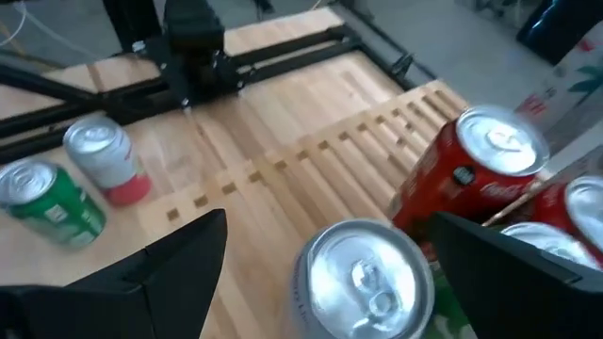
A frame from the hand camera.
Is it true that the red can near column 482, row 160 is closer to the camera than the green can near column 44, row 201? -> yes
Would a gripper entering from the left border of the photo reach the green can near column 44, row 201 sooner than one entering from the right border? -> yes
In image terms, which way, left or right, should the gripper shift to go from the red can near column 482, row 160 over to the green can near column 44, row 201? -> left
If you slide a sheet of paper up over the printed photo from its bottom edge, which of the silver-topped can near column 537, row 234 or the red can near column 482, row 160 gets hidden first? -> the silver-topped can
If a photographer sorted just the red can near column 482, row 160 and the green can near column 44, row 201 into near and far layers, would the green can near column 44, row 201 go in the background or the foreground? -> the background
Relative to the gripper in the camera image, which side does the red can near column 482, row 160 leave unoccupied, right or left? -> left
